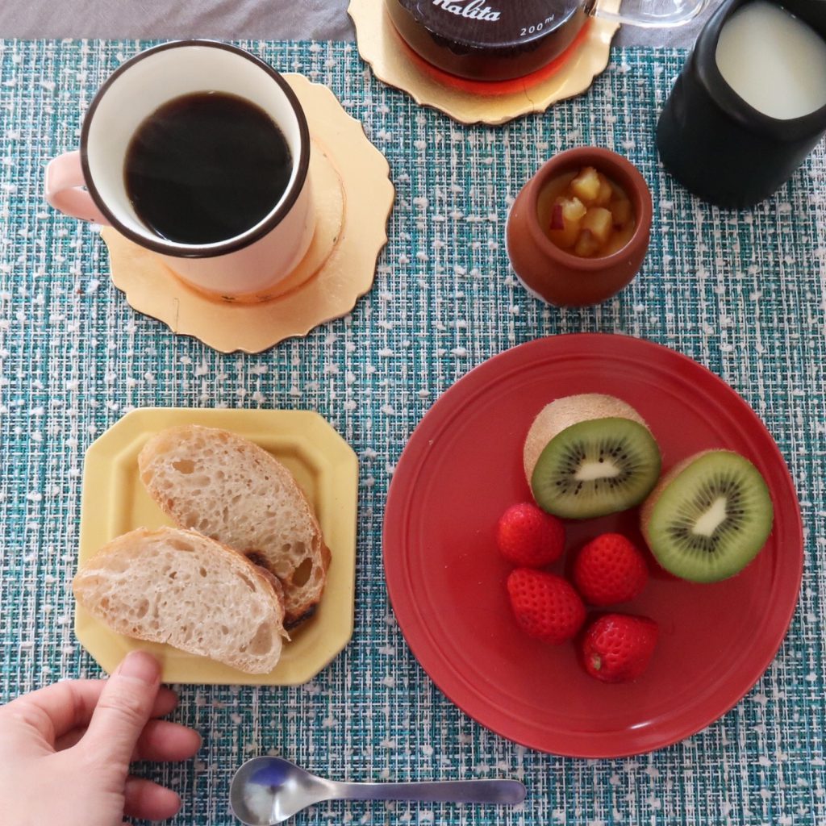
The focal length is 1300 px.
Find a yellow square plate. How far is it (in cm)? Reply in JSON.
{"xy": [139, 509], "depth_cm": 52.5}
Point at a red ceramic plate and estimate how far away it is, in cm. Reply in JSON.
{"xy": [473, 565], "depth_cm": 51.7}
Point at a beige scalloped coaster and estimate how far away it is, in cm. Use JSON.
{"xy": [319, 270], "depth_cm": 53.1}
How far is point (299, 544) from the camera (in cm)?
50.8
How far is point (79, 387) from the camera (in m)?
0.535
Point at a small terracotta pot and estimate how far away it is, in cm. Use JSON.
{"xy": [561, 264], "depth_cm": 48.3}
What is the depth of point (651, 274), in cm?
54.0
